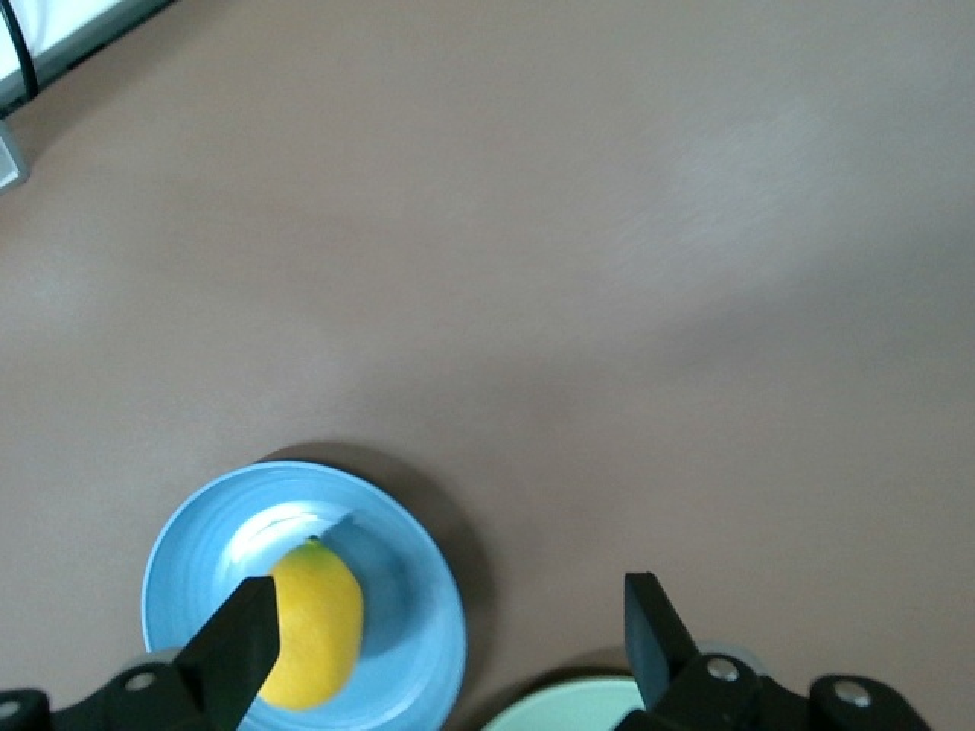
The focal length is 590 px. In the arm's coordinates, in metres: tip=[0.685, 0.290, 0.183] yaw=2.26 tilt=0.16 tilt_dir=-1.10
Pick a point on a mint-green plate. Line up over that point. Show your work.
Mint-green plate: pixel (587, 708)
Going straight down, the gripper lands at: (516, 448)
Offset right in the image ≈ 0.042 m
Offset up in the image ≈ -0.152 m
Image right, in the arm's axes = (cos(yaw), sin(yaw)) = (cos(2.26), sin(2.26)) = (-0.636, 0.772)
Image up, in the arm's axes = (-sin(yaw), cos(yaw)) = (-0.772, -0.636)
Move = offset right × image right + offset up × image up = 0.042 × (-0.636, 0.772) + (-0.152) × (-0.772, -0.636) = (0.091, 0.129) m
New position = tip + move = (0.685, 0.290) + (0.091, 0.129) = (0.776, 0.419) m
Distance to move = √(0.091² + 0.129²) = 0.158 m
Lined up before the move (within 0.02 m)? 0.158 ≥ 0.02, so no
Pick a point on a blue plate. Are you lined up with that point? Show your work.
Blue plate: pixel (413, 608)
Going straight down, the gripper lands at: (516, 448)
Offset right in the image ≈ -0.060 m
Offset up in the image ≈ -0.095 m
Image right, in the arm's axes = (cos(yaw), sin(yaw)) = (cos(2.26), sin(2.26)) = (-0.636, 0.772)
Image up, in the arm's axes = (-sin(yaw), cos(yaw)) = (-0.772, -0.636)
Move = offset right × image right + offset up × image up = -0.060 × (-0.636, 0.772) + (-0.095) × (-0.772, -0.636) = (0.112, 0.014) m
New position = tip + move = (0.685, 0.290) + (0.112, 0.014) = (0.797, 0.304) m
Distance to move = √(0.112² + 0.014²) = 0.113 m
Lined up (within 0.02 m)? 0.113 ≥ 0.02, so no
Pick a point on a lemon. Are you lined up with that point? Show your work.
Lemon: pixel (313, 623)
Going straight down, the gripper lands at: (516, 448)
Offset right in the image ≈ -0.096 m
Offset up in the image ≈ -0.079 m
Image right, in the arm's axes = (cos(yaw), sin(yaw)) = (cos(2.26), sin(2.26)) = (-0.636, 0.772)
Image up, in the arm's axes = (-sin(yaw), cos(yaw)) = (-0.772, -0.636)
Move = offset right × image right + offset up × image up = -0.096 × (-0.636, 0.772) + (-0.079) × (-0.772, -0.636) = (0.122, -0.024) m
New position = tip + move = (0.685, 0.290) + (0.122, -0.024) = (0.807, 0.266) m
Distance to move = √(0.122² + (-0.024)²) = 0.124 m
Lined up (within 0.02 m)? 0.124 ≥ 0.02, so no
